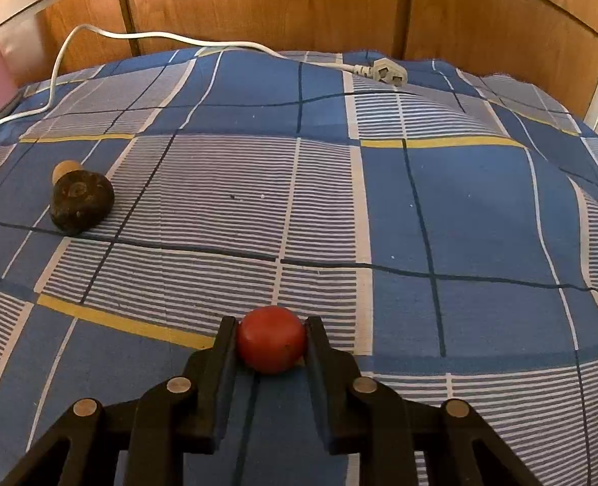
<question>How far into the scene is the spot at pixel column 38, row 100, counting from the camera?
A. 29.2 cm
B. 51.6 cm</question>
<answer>A.</answer>
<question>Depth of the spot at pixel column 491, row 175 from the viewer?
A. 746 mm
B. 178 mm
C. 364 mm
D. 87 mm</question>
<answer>B.</answer>
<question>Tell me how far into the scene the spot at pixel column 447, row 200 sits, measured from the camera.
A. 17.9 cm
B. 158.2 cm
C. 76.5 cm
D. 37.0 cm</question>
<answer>A.</answer>
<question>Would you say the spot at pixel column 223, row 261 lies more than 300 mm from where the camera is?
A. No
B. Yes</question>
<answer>A.</answer>
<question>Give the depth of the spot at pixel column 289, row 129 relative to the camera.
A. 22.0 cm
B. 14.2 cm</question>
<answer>A.</answer>
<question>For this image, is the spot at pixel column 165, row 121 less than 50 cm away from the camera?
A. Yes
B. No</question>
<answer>A.</answer>
